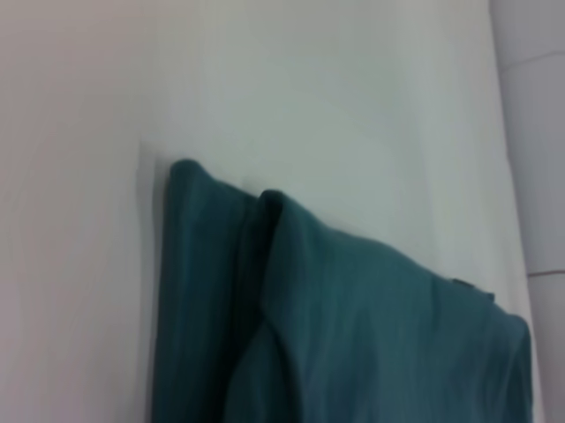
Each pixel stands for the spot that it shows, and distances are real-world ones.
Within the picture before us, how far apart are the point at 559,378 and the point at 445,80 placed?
0.523 meters

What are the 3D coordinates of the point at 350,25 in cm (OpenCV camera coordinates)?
(5.2, -13.5, 38.4)

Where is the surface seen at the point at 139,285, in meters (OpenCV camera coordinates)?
(-0.045, 0.023, 0.179)

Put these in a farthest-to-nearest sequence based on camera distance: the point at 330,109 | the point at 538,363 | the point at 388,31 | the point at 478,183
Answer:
the point at 538,363 → the point at 478,183 → the point at 388,31 → the point at 330,109

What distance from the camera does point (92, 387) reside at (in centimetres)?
15.7

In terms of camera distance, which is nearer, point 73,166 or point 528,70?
point 73,166

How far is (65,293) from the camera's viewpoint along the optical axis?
155 millimetres

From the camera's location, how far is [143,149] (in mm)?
189

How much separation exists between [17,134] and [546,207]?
91.6cm

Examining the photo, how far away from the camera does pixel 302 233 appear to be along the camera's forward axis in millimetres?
234

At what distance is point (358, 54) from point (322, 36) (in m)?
0.060

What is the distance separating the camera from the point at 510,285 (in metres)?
0.744

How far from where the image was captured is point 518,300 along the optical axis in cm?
78.0

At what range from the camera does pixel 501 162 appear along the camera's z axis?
0.854 meters

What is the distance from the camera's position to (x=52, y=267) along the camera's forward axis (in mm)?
152

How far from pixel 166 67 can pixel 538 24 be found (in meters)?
0.970

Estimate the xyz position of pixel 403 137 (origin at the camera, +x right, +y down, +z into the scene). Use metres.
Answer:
(0.105, -0.064, 0.447)

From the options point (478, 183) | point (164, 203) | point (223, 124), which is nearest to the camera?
point (164, 203)

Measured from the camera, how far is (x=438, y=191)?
51.1 cm

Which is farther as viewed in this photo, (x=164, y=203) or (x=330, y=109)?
(x=330, y=109)

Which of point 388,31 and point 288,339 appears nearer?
point 288,339

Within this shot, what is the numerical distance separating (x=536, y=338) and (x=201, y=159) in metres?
0.816

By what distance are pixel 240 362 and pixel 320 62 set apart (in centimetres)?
20.2
